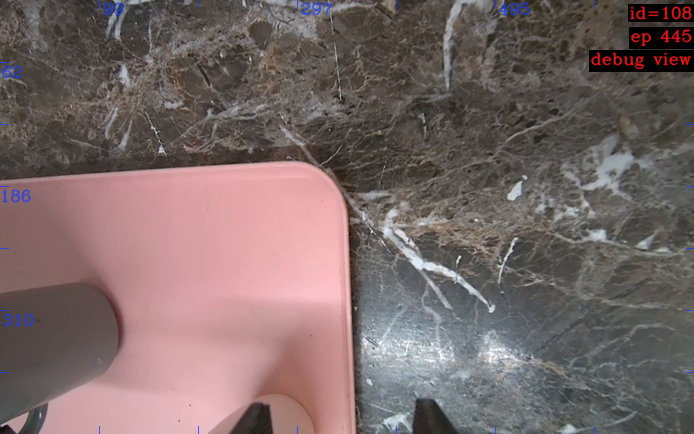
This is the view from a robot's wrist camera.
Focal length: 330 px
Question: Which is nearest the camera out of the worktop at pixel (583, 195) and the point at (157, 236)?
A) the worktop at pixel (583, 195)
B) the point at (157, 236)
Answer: A) the worktop at pixel (583, 195)

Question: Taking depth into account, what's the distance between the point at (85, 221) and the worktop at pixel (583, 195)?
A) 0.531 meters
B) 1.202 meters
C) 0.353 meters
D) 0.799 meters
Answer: C) 0.353 meters

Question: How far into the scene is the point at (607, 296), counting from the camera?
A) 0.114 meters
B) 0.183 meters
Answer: B) 0.183 meters

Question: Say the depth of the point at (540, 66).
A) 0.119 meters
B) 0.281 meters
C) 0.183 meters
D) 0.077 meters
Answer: C) 0.183 meters

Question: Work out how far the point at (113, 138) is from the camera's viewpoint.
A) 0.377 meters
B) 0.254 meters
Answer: B) 0.254 meters

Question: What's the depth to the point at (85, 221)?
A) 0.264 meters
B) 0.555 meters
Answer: A) 0.264 meters

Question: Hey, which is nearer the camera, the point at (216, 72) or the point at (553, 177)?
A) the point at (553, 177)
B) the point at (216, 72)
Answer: A) the point at (553, 177)

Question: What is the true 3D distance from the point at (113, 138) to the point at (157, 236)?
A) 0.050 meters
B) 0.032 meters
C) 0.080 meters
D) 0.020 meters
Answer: C) 0.080 meters

